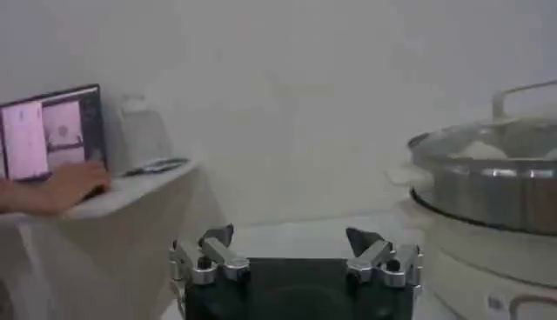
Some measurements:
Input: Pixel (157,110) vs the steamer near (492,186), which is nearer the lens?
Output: The closer one is the steamer near (492,186).
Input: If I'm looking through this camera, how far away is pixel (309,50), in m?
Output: The camera is 0.684 metres from pixel (309,50).
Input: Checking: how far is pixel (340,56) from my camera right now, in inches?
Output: 26.5 inches.
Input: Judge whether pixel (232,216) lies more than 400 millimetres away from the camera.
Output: Yes
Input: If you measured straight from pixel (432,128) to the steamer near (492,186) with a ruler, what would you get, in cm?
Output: It comes to 42.7 centimetres.
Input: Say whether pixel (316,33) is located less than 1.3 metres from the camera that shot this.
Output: Yes
